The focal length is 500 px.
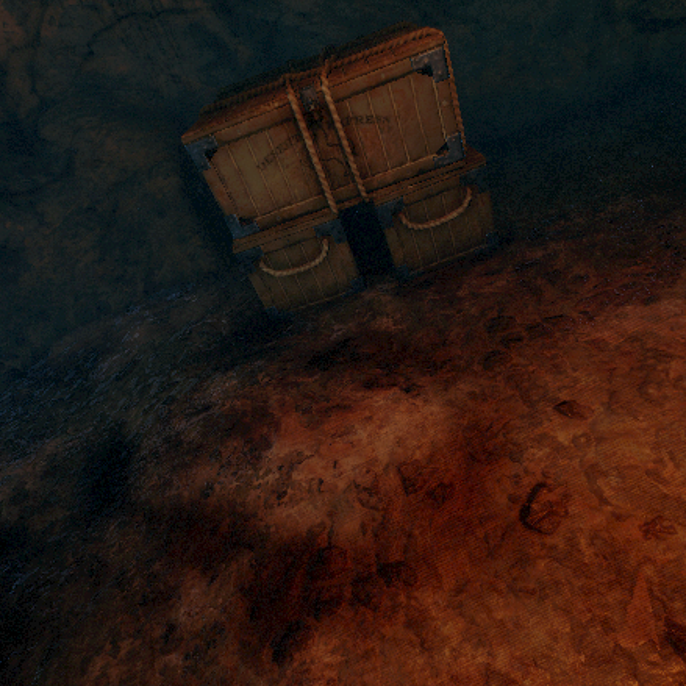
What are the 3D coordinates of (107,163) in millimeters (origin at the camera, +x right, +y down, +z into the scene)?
(-2964, -2225, 6956)

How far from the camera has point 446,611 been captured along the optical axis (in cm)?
209

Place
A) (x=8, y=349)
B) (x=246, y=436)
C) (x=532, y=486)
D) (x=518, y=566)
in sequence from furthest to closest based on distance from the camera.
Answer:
(x=8, y=349)
(x=246, y=436)
(x=532, y=486)
(x=518, y=566)

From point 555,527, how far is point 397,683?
1.00 m

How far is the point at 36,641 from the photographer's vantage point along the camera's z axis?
281cm

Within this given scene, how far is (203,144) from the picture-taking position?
4102mm

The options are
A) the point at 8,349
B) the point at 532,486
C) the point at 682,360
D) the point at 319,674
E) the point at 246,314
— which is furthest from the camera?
the point at 8,349

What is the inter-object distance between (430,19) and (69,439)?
21.6ft

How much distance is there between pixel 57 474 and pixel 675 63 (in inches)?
311

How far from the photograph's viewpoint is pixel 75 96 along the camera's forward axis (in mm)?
7272

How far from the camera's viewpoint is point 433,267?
15.3 feet

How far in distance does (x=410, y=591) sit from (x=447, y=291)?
8.79 feet

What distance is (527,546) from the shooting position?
221 centimetres

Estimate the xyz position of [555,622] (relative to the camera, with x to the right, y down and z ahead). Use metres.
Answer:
(0.87, 1.15, 1.87)

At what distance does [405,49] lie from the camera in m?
3.77

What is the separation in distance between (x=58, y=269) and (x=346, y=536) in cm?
598

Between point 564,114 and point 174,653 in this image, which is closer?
point 174,653

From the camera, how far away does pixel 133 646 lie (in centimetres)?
259

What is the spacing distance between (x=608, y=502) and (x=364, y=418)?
4.98 ft

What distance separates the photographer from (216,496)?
10.5 feet

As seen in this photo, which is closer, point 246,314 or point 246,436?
point 246,436

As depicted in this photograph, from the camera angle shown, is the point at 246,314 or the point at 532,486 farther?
the point at 246,314

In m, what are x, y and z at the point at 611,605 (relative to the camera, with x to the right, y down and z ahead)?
(1.10, 1.08, 1.86)
